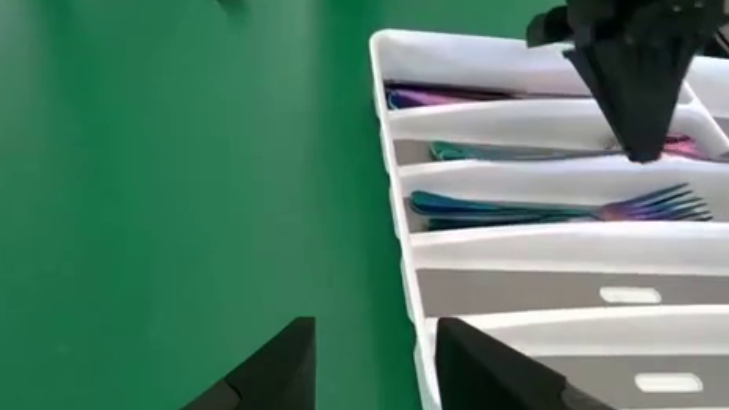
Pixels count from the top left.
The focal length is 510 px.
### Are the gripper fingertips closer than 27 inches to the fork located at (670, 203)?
yes

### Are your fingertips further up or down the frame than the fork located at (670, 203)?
down

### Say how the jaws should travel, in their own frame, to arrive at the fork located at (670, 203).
9.2 inches right / 1.7 inches down / 10.1 inches forward

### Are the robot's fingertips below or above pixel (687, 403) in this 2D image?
above

